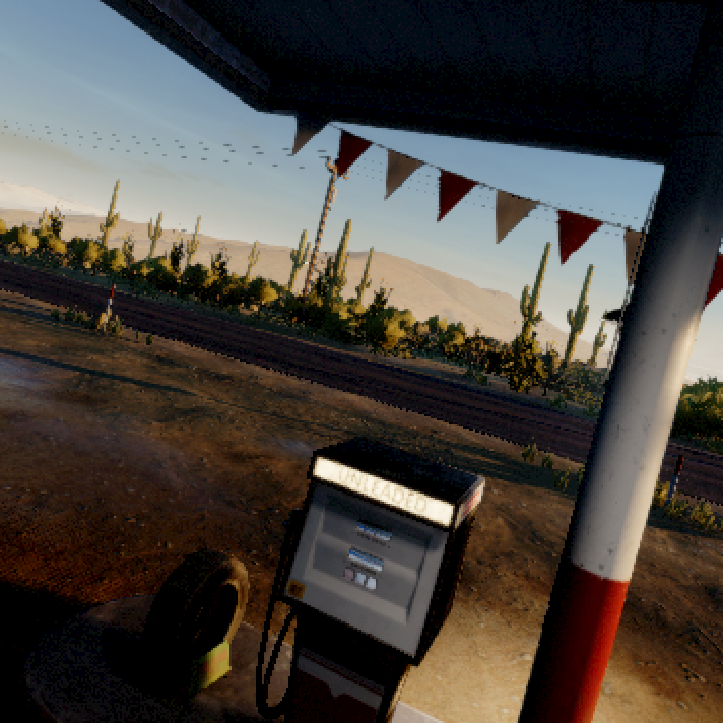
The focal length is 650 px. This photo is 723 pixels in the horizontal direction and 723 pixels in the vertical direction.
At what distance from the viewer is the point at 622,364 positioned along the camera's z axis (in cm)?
283

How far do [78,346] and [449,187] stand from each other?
10127mm

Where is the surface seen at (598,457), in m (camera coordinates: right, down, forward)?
(0.99, 0.40, 2.86)

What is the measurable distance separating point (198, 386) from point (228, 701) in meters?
8.65

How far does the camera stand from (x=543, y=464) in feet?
38.9

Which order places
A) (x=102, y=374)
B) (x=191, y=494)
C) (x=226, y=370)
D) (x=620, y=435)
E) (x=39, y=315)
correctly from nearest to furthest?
1. (x=620, y=435)
2. (x=191, y=494)
3. (x=102, y=374)
4. (x=226, y=370)
5. (x=39, y=315)

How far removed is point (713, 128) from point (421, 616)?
7.63 feet

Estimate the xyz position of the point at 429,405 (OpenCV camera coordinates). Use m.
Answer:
(1.56, 0.98, 15.67)

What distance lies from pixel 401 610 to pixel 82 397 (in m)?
7.82

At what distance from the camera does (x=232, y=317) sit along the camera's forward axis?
28.4 meters

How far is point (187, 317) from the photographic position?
23248 millimetres

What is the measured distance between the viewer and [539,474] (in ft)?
37.6

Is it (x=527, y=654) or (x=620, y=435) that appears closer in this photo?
(x=620, y=435)

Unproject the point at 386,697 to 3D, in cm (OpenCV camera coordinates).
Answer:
(10, 145, 296)

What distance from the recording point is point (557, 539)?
8186 millimetres

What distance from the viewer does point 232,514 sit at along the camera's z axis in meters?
6.56

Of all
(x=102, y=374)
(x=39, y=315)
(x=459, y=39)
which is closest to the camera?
(x=459, y=39)

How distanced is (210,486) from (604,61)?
550 cm

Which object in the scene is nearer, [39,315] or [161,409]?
[161,409]

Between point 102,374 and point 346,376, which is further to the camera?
point 346,376

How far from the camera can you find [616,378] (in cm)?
285

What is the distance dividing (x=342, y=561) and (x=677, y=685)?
3.91 m

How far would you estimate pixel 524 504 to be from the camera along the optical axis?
9.35 m
